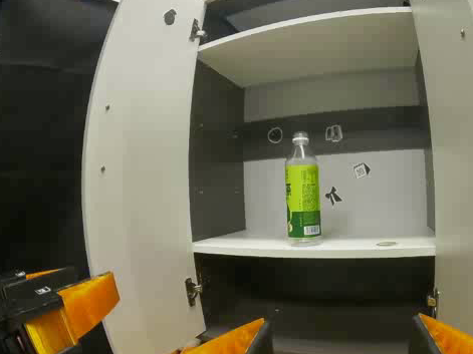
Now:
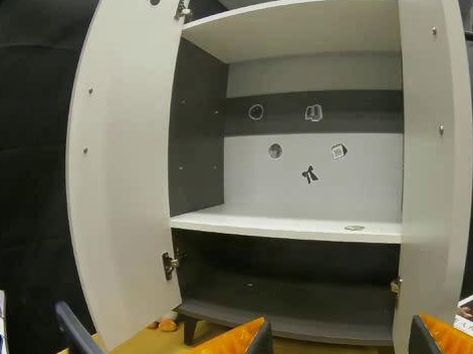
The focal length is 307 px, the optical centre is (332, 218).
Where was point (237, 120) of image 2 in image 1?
[256, 145]
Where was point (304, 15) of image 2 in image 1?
[318, 32]
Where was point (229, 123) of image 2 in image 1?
[248, 148]
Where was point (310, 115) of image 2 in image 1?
[330, 136]
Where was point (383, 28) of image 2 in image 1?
[397, 43]
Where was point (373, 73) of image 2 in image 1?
[390, 90]
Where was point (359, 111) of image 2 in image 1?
[379, 129]
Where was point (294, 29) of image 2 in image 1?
[309, 48]
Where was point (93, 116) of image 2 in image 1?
[111, 134]
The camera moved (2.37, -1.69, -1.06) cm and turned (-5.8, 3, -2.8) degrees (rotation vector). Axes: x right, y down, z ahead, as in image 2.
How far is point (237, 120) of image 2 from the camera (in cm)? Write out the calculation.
Match in image 1: (256, 145)
Lens distortion: too large to triangulate
Depth ≈ 75.6 cm
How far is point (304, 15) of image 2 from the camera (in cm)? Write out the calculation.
Match in image 1: (318, 32)
Lens distortion: too large to triangulate
Depth ≈ 45.1 cm
